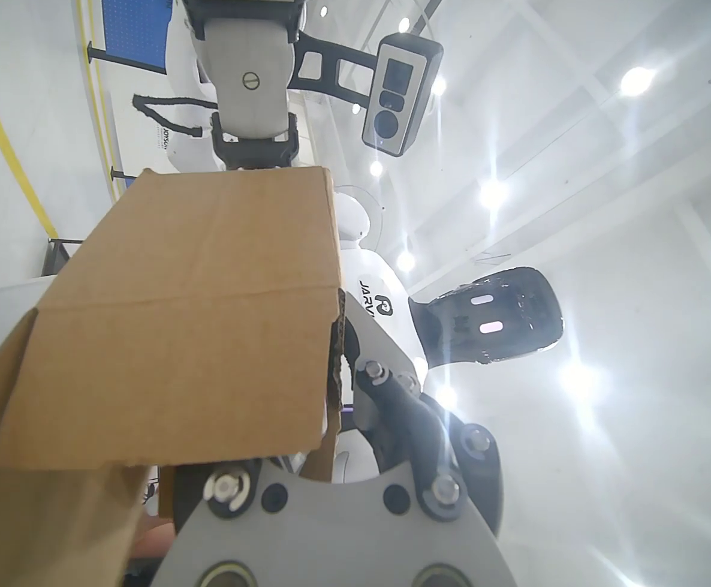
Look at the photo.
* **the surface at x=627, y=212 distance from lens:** 3.51 m
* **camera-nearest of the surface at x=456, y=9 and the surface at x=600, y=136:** the surface at x=600, y=136
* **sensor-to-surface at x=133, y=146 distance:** 3.16 m
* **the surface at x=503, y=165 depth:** 4.35 m
